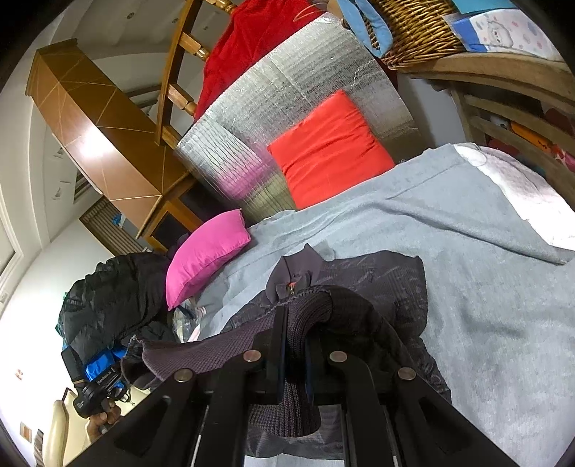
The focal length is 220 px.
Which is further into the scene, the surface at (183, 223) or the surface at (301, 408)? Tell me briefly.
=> The surface at (183, 223).
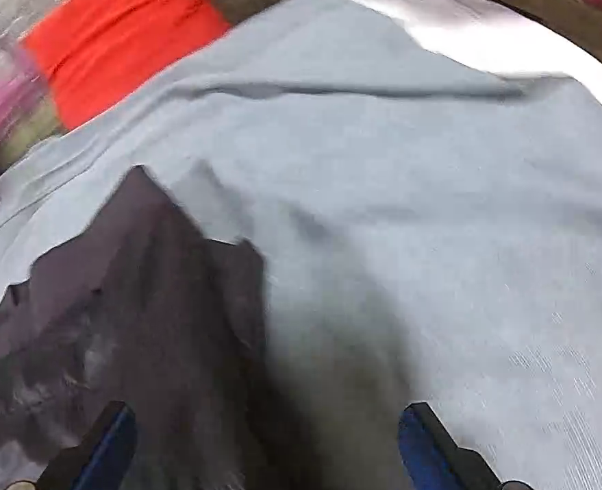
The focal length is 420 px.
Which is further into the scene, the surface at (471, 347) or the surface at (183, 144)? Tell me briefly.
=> The surface at (183, 144).
